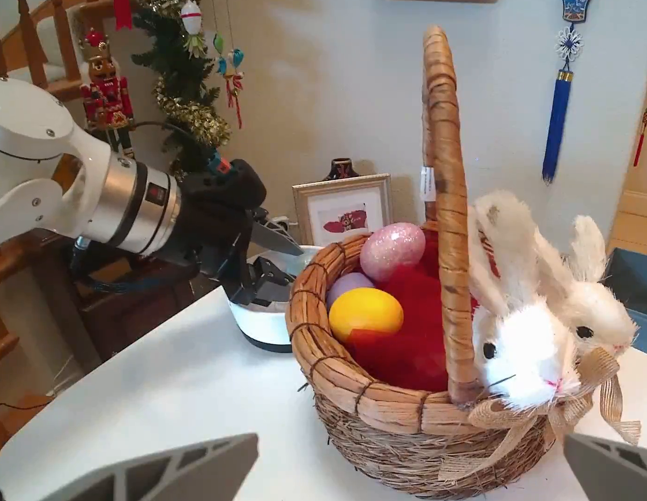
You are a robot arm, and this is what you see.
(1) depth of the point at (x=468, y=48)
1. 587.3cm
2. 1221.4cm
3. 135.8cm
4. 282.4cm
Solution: 3. 135.8cm
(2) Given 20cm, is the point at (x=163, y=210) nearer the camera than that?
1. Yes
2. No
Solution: 2. No
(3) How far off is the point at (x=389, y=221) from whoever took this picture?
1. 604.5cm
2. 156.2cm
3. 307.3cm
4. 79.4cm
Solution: 2. 156.2cm
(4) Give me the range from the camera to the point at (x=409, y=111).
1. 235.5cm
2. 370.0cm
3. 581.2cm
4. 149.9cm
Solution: 4. 149.9cm
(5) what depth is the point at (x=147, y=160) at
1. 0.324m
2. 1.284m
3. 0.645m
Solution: 2. 1.284m
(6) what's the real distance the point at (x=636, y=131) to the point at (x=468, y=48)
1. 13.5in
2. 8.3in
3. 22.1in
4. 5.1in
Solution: 3. 22.1in
